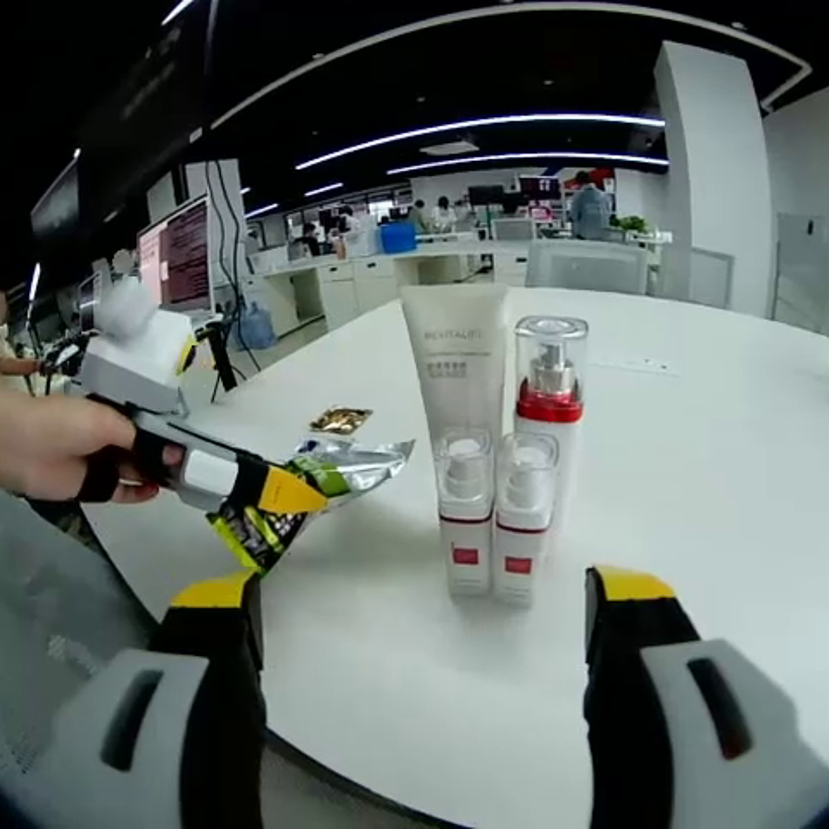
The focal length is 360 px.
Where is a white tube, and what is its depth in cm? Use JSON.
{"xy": [455, 320], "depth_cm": 19.0}
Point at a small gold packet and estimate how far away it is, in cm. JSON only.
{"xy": [335, 422], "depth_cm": 45.4}
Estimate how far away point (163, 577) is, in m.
0.241
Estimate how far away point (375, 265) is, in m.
2.571
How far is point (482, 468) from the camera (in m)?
0.174
